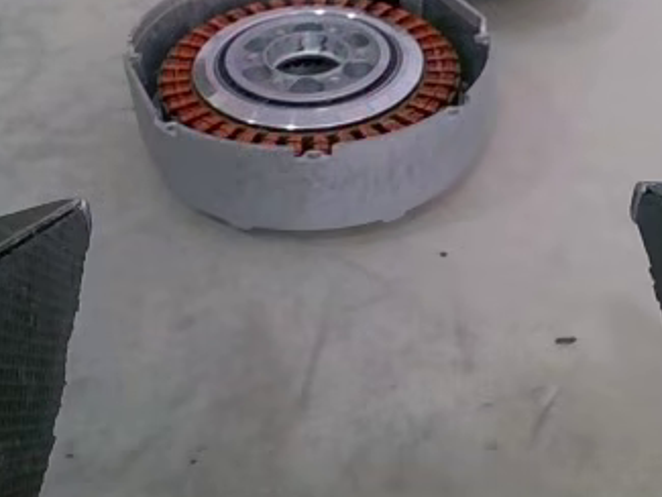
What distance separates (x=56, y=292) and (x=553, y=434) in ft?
0.303

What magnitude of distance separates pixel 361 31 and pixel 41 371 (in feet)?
0.478

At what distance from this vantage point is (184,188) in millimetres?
187

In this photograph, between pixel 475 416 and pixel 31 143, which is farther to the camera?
pixel 31 143

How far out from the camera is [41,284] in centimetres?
8.6

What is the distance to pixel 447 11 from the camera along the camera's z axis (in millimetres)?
214

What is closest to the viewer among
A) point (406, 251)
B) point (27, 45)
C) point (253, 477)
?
point (253, 477)

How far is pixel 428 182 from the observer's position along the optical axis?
7.16 inches

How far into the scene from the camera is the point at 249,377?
15.6 cm

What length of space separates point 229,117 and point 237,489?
0.084 m

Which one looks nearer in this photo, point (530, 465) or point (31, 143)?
point (530, 465)

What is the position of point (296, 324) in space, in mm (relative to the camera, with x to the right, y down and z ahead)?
(-7, 15, 165)

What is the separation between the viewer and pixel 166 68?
204 millimetres

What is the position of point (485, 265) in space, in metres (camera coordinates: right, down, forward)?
(0.033, 0.003, 0.176)

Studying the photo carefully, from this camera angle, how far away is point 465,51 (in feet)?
0.680

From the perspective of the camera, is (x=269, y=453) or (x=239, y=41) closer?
(x=269, y=453)

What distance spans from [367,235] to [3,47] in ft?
0.475

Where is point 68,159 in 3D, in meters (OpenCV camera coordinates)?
(-0.068, -0.023, 0.206)

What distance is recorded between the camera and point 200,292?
17.2 centimetres

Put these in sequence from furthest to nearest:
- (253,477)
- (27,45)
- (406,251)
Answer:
(27,45), (406,251), (253,477)

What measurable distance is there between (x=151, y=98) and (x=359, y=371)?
9.1 centimetres

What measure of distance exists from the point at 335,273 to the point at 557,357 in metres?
0.048

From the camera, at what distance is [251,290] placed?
17.2 cm
